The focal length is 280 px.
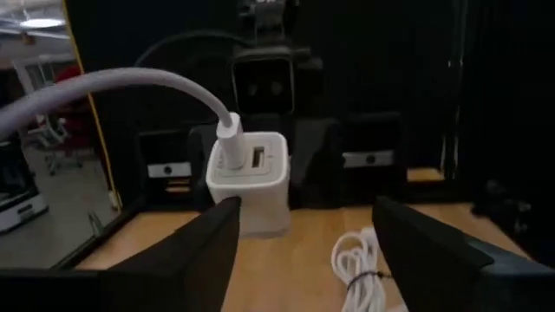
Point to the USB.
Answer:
[107,79]

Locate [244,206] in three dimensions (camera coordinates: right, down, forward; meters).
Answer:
(-0.014, 0.019, 0.113)

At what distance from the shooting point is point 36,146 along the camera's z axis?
356.9cm

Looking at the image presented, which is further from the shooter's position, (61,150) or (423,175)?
(61,150)

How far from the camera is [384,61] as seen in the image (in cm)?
108.3

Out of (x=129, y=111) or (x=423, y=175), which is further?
(x=129, y=111)

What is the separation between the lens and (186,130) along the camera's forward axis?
0.640 feet

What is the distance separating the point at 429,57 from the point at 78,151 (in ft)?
13.535

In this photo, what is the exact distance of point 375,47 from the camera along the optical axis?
1.070 m

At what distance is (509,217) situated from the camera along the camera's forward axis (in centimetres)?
50.6

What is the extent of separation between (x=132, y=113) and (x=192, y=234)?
4.490 feet

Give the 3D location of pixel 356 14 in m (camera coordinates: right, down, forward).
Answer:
(0.288, -0.538, 1.038)

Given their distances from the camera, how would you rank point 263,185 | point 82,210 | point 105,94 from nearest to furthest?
point 263,185 < point 105,94 < point 82,210

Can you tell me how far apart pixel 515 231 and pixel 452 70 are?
2.773ft

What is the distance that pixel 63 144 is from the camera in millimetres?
3610

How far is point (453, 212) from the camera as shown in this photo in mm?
520

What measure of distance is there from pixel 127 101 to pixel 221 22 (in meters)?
0.543

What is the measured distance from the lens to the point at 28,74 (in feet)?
11.543
